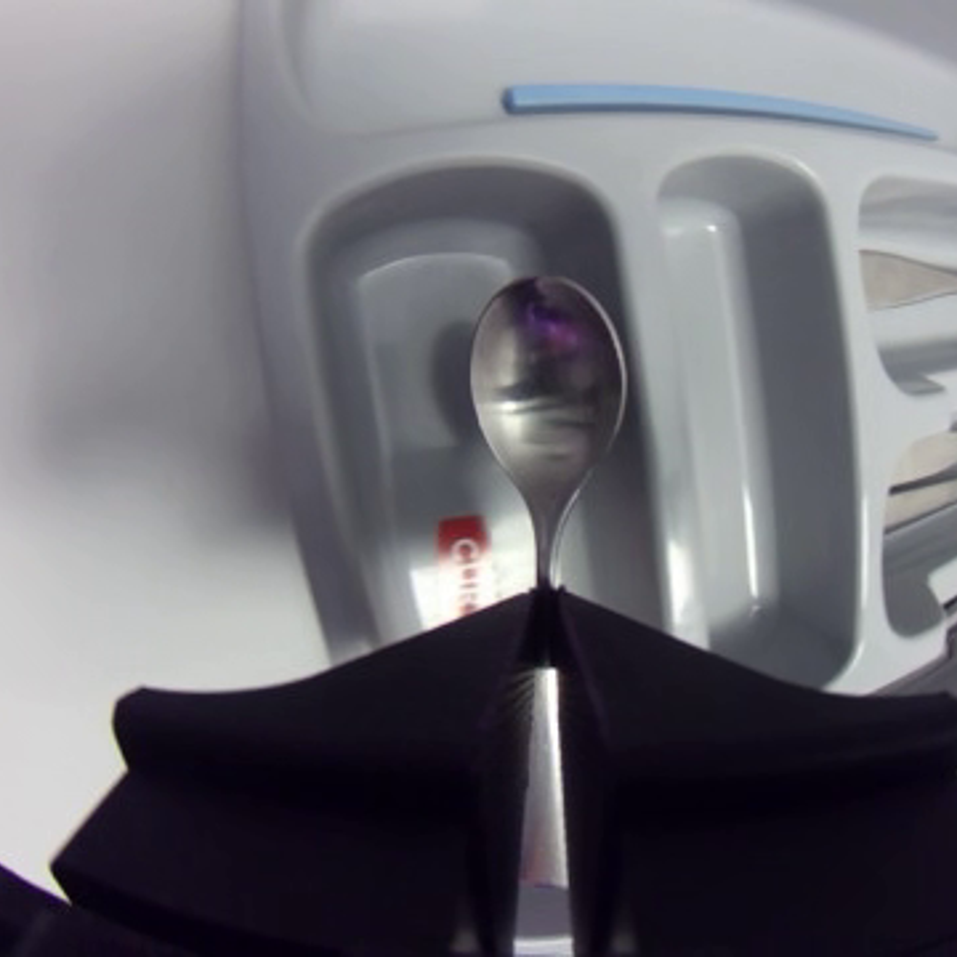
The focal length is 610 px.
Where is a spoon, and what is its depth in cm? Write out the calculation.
Pixel: (543, 346)
Endpoints: (491, 445), (624, 407)
Apparent size = √((624 − 491)² + (445 − 407)²) = 138 px
Physical size ≈ 2.5 cm
Distance from the camera = focal length × physical size ÷ apparent size = 610 × 2.5 ÷ 138 = 11.1 cm
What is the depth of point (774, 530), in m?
0.15
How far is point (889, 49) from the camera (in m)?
0.17
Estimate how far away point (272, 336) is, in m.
0.10
